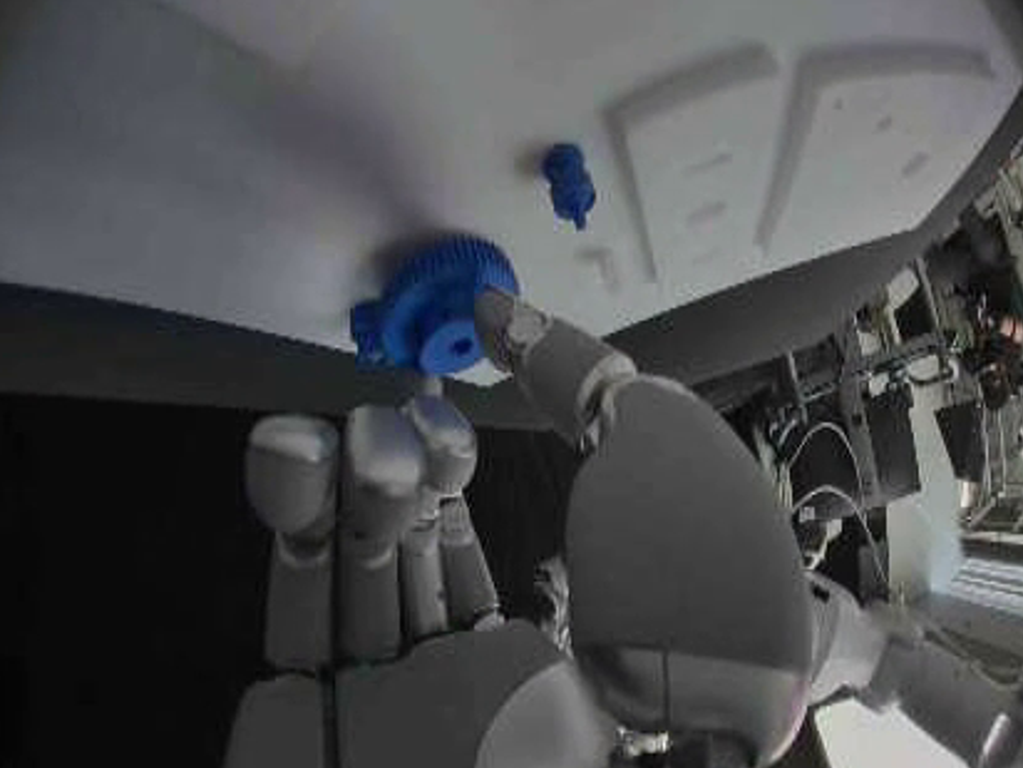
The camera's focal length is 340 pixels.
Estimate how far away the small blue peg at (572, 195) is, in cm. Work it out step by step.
True size ≈ 2.3 cm
Endpoints: (556, 146), (584, 228)
Apparent size = sqrt((584 - 556)^2 + (228 - 146)^2) = 87 px
Depth = focal length * true size / apparent size = 340 * 2.3 / 87 = 9.0 cm
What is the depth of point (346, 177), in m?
0.08
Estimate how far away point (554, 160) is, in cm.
8.8
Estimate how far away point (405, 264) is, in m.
0.12
